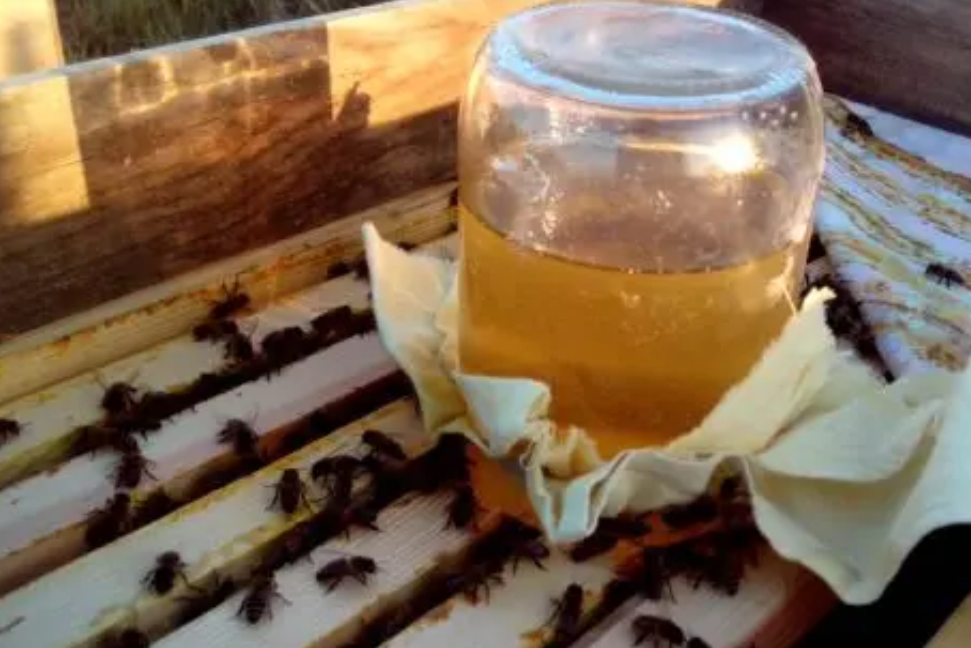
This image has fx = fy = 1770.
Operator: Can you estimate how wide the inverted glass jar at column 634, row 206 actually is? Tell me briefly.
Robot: About 98 mm.
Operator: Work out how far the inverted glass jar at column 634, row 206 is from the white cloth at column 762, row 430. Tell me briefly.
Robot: approx 71 mm
